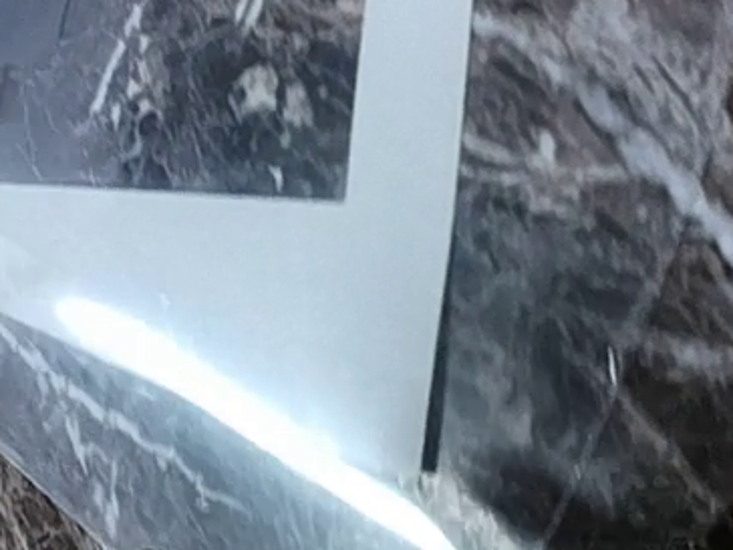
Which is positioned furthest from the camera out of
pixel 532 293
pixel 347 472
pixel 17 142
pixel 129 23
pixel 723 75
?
pixel 17 142

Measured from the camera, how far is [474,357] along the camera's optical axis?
0.389 ft

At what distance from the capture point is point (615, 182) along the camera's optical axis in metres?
0.103

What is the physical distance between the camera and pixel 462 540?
0.120 meters

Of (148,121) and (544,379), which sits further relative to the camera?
(148,121)

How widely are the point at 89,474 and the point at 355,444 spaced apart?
0.115m

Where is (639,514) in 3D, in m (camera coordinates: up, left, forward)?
(-0.039, -0.043, 0.099)

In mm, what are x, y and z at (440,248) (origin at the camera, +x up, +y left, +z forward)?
(5, -13, 123)

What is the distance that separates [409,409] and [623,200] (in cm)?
5.5

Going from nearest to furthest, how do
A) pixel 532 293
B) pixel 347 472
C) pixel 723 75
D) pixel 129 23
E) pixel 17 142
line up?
1. pixel 723 75
2. pixel 532 293
3. pixel 347 472
4. pixel 129 23
5. pixel 17 142

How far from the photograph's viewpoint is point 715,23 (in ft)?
0.299

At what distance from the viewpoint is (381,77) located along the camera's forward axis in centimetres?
13.1

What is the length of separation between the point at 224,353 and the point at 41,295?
0.337ft

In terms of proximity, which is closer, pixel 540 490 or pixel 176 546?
pixel 540 490

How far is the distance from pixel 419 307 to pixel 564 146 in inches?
1.55

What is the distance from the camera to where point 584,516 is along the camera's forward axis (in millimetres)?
105

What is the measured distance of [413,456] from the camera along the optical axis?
4.97 inches

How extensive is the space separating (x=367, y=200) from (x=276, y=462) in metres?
0.062

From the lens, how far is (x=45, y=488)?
22.8cm

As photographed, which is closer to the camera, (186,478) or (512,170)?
(512,170)

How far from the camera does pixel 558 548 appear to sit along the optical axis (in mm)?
108

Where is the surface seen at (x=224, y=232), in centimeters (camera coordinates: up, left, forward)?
(1.0, 3.3, 16.0)
